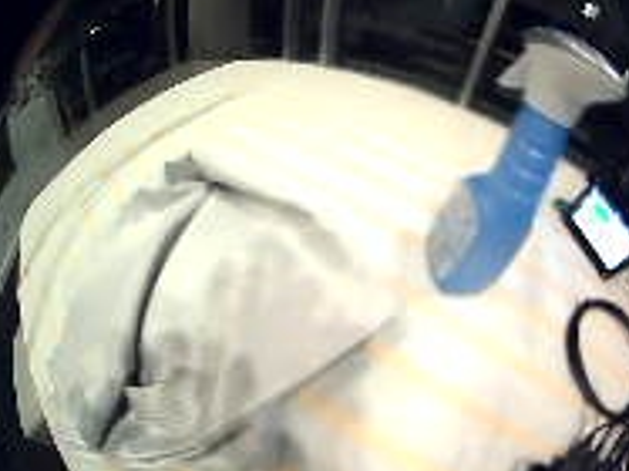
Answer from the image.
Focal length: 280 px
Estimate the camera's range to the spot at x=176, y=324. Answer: approximately 8.4 in
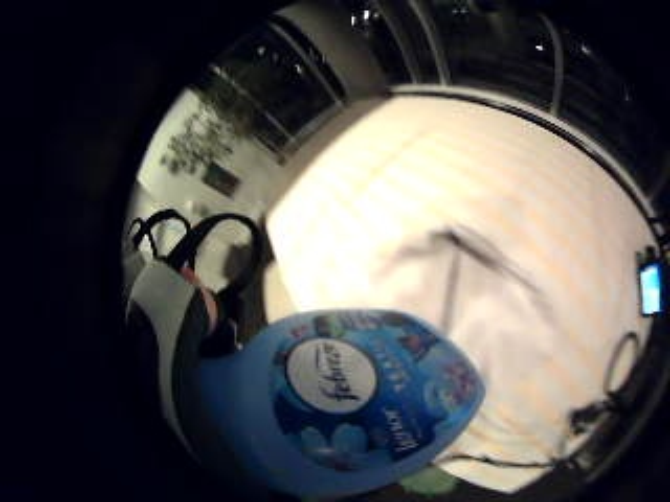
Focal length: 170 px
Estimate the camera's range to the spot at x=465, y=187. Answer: approximately 12.8 in
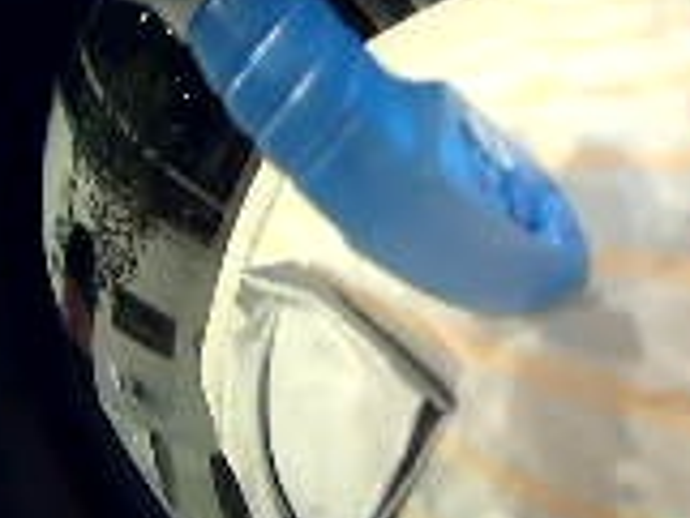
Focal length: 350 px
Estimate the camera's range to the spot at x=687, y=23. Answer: approximately 4.8 in
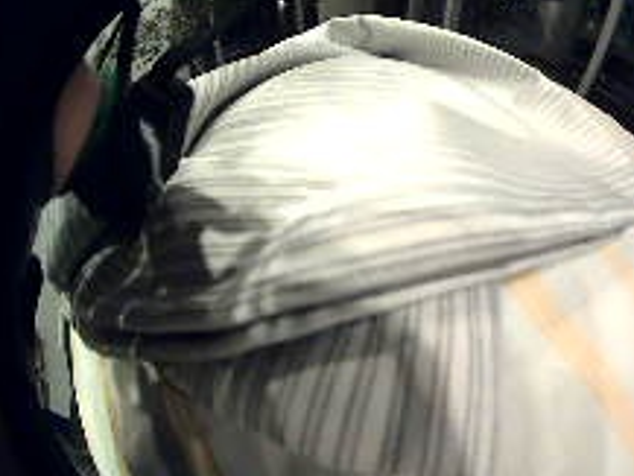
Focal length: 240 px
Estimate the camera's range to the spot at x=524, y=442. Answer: approximately 1.4 in
